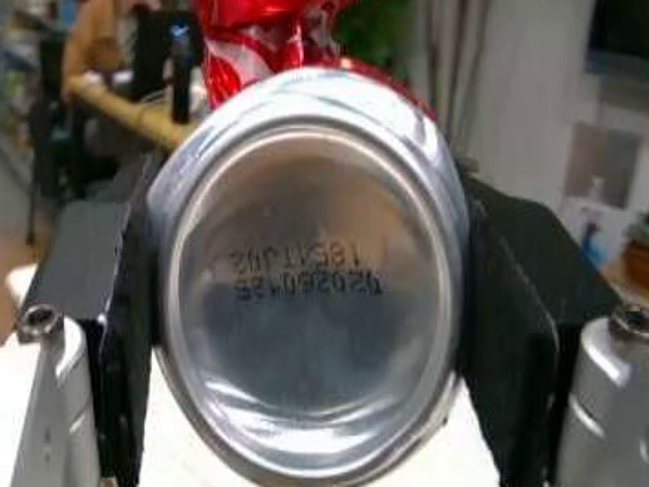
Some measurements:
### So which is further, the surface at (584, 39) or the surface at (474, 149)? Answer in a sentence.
The surface at (474, 149) is deeper.

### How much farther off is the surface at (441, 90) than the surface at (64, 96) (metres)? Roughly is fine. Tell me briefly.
By about 0.7 m.

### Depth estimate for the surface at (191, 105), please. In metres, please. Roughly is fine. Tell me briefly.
Roughly 1.8 m from the viewpoint.

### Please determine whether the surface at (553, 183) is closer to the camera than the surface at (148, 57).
No

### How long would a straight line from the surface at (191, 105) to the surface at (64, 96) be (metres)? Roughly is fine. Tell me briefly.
roughly 0.8 m

